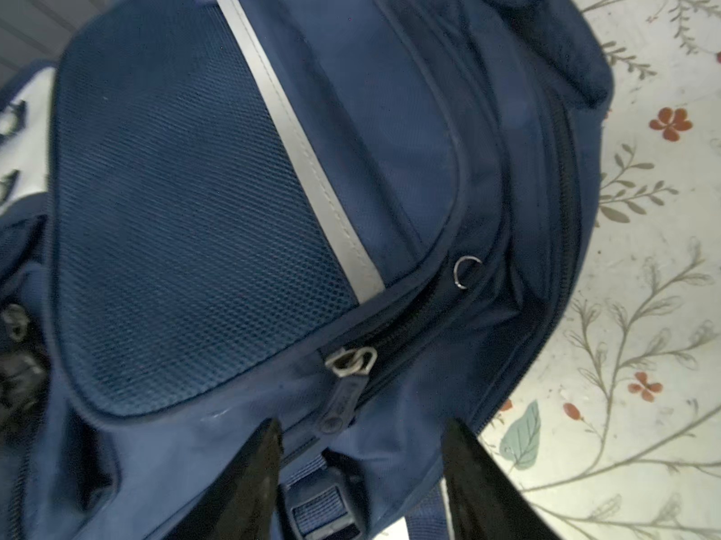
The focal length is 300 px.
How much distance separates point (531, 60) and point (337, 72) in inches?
3.38

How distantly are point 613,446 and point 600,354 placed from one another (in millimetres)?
39

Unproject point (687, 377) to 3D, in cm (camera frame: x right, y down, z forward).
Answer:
(14.9, 4.6, 13.7)

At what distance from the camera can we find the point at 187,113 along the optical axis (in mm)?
132

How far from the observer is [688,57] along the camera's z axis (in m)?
0.15

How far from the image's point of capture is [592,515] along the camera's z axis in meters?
0.14

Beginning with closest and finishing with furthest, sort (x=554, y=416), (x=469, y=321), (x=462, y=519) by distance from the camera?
(x=462, y=519), (x=469, y=321), (x=554, y=416)

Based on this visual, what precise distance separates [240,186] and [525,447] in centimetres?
17.8

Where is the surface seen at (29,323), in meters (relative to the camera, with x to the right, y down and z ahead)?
(-0.160, 0.024, 0.148)

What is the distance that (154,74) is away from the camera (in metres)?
0.14

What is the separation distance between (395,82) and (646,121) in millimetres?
142

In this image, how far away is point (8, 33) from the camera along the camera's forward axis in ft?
1.24

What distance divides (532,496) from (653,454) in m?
0.06

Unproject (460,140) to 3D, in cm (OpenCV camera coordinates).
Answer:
(3.6, -4.4, 10.9)

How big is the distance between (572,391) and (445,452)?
0.320 ft

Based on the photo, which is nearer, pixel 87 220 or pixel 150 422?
pixel 150 422

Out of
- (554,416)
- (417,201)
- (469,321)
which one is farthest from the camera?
(554,416)

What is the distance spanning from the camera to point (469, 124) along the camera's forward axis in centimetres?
12.6

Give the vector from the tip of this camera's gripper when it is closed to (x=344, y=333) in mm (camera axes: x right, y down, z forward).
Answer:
(-5, -29, 4)

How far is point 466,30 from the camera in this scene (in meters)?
0.14

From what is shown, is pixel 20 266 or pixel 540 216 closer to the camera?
pixel 540 216

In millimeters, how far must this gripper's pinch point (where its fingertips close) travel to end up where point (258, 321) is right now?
47

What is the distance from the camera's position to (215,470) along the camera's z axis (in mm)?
120

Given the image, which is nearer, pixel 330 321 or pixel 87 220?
pixel 330 321

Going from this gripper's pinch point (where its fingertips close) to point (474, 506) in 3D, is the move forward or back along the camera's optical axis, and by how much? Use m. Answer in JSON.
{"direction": "back", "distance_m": 0.021}

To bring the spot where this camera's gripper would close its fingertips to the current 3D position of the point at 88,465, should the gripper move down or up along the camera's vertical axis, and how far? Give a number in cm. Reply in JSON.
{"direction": "down", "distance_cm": 3.0}

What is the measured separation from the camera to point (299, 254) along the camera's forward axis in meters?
0.10
